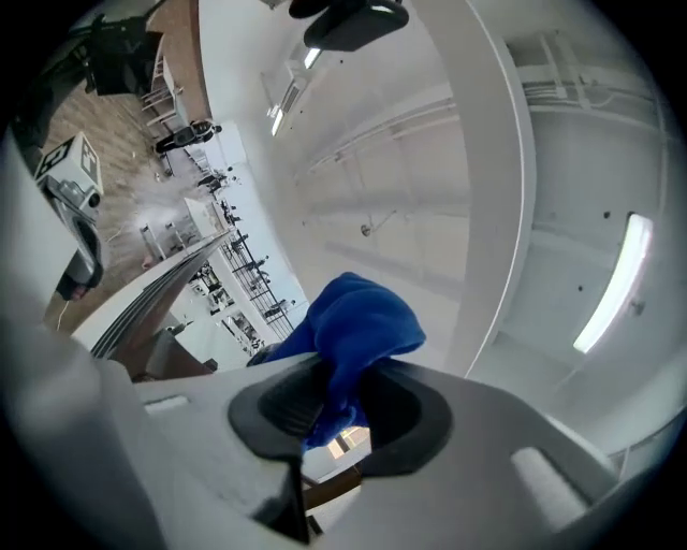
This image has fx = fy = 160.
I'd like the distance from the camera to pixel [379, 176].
Approximately 2.58 m
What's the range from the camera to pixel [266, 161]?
Approximately 4.85 m
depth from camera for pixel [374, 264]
Approximately 4.02 m
